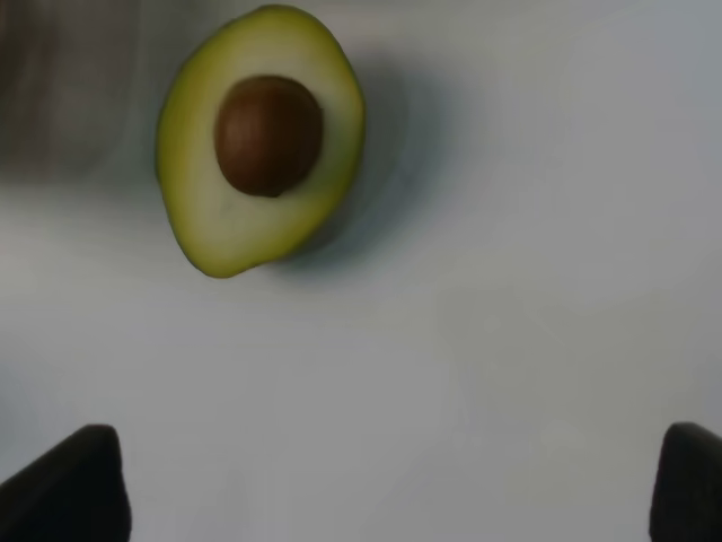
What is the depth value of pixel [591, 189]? approximately 24.1 cm
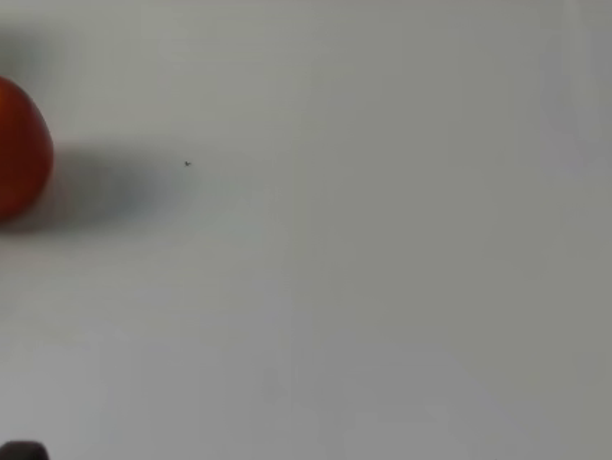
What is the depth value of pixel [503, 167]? approximately 52.6 cm
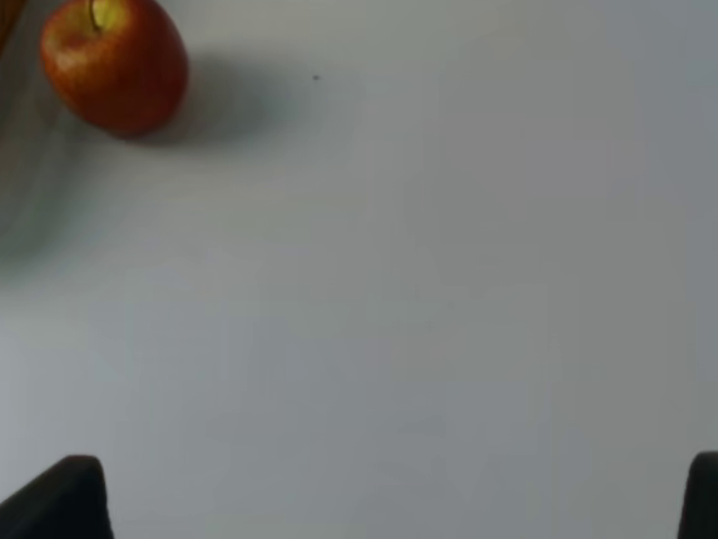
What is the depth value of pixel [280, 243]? approximately 42.8 cm
